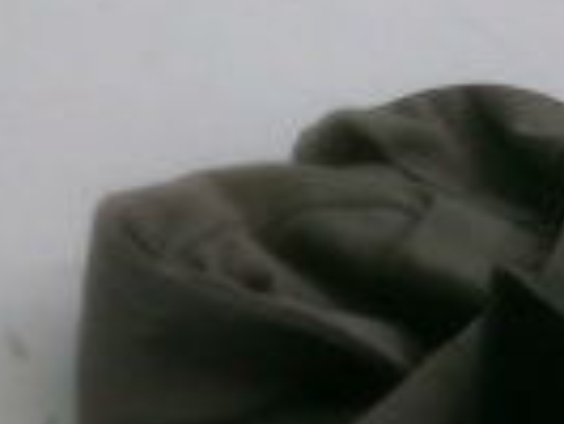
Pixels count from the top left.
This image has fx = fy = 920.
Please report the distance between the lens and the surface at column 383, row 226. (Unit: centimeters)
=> 21 centimeters
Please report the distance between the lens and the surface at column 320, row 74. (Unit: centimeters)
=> 36 centimeters
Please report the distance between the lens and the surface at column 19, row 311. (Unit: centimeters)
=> 21 centimeters
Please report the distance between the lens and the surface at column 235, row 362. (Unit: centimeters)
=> 18 centimeters
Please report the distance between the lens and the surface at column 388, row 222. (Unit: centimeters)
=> 21 centimeters
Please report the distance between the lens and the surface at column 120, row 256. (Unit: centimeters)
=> 17 centimeters
